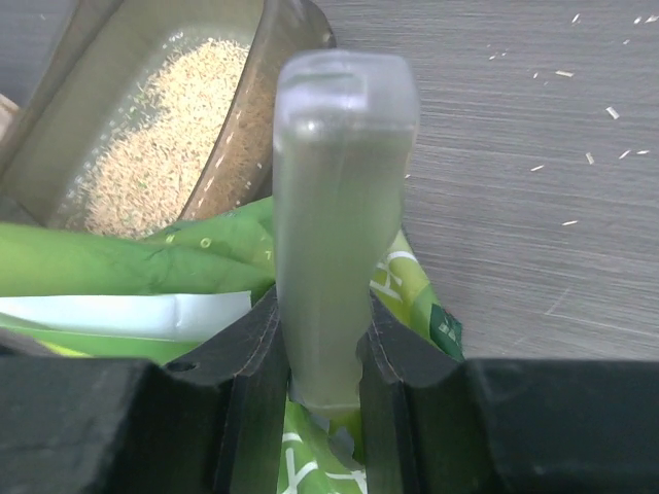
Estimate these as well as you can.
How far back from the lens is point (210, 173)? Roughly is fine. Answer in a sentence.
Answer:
The camera is 285 millimetres from point (210, 173).
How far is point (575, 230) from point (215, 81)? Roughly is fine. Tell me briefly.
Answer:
About 369 millimetres.
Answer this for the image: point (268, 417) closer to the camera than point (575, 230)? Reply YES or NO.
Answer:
YES
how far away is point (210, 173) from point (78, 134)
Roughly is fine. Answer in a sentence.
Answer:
It's about 237 millimetres.
